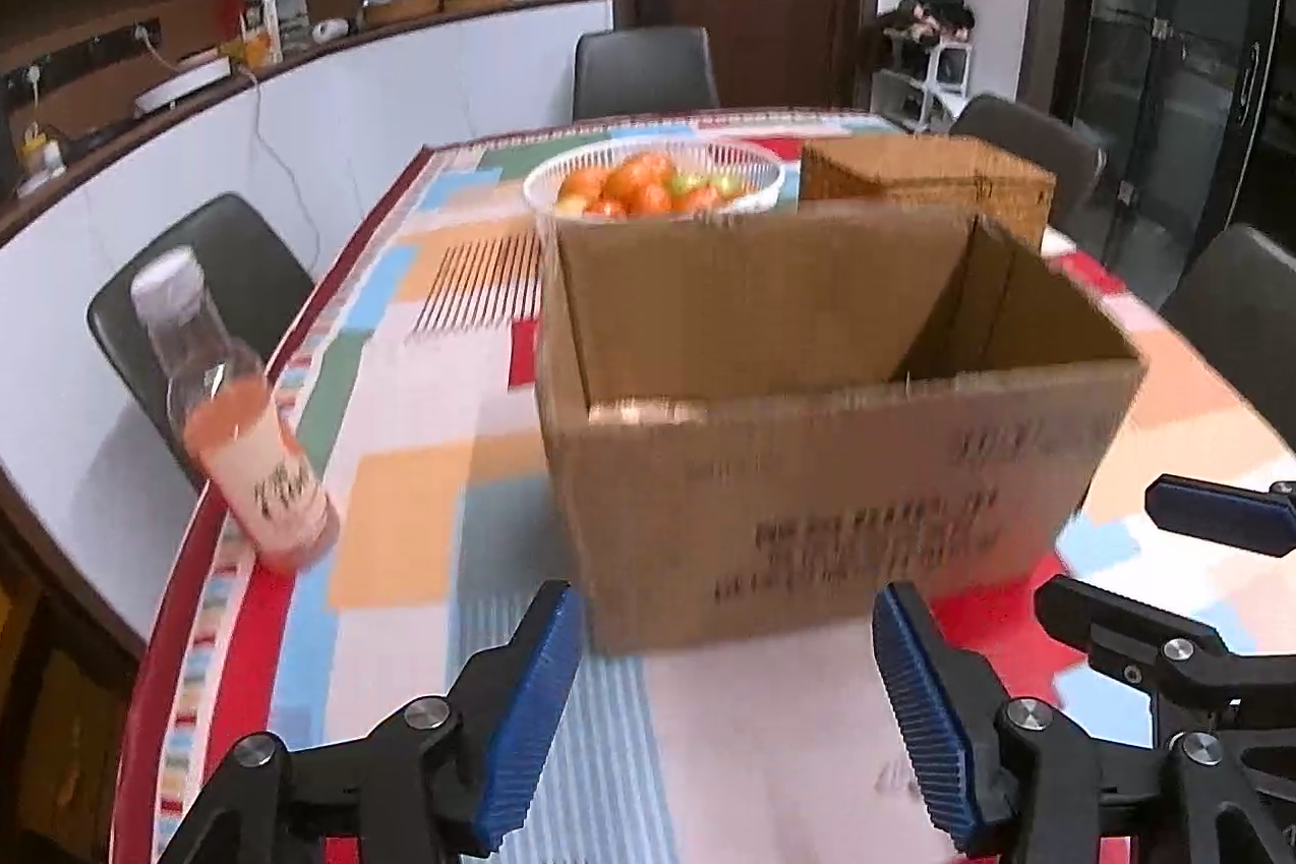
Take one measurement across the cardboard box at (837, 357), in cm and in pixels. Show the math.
Physical size ≈ 20.3 cm
Edge pixels: (825, 204), (859, 614)
Size in pixels = √((859 − 825)² + (614 − 204)²) = 411 px
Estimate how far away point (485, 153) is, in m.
0.928
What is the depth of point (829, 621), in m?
0.291
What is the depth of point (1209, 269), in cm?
55.3
